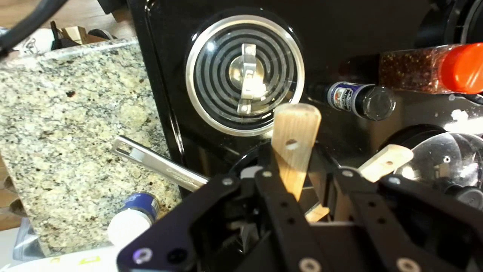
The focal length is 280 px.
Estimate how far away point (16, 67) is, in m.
0.432
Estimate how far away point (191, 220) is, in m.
0.095
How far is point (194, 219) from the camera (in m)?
0.096
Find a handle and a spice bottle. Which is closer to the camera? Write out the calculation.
Handle: pixel (297, 118), depth ≈ 14.9 cm
Spice bottle: pixel (442, 69), depth ≈ 33.5 cm
Compare the depths: 14.9 < 33.5
Closer: handle
